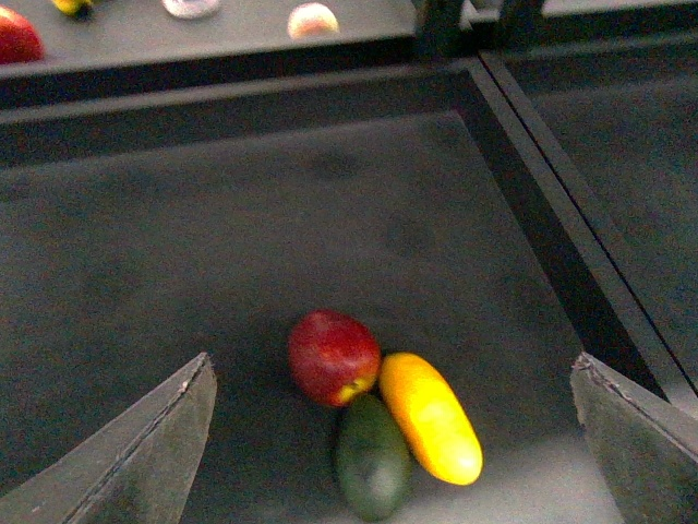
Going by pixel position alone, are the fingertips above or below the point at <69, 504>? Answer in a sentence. In the image, the fingertips are above the point at <69, 504>.
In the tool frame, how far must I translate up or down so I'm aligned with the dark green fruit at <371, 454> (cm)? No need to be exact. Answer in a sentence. The up/down offset of the dark green fruit at <371, 454> from the tool axis, in the gripper's own frame, is 22 cm down.
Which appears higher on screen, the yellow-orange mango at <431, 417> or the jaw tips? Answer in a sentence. The jaw tips are higher in the photo.
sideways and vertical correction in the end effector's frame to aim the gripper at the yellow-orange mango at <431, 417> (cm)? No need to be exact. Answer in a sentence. In the gripper's own frame, pointing the fingers straight at the yellow-orange mango at <431, 417> calls for a shift of 6 cm right and 21 cm down.
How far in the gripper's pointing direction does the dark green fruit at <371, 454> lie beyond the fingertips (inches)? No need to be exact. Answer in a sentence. The dark green fruit at <371, 454> lies ahead of the gripper tips, along the gripper axis, by 6 in.
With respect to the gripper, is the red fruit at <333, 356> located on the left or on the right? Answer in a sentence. Measured against the claw, the red fruit at <333, 356> lies left.
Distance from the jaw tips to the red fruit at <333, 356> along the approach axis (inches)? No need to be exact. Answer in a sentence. Ignoring sideways offset, the red fruit at <333, 356> is ahead of the fingertips along the tool axis by 8 in.
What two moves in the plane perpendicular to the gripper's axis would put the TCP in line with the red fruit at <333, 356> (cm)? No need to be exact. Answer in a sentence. In the tool frame, pointing the fingers straight at the red fruit at <333, 356> calls for a shift of 2 cm left and 18 cm down.
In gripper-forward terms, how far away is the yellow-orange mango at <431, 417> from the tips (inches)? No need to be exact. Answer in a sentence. The approach depth from the fingertips to the yellow-orange mango at <431, 417> is about 7 in.
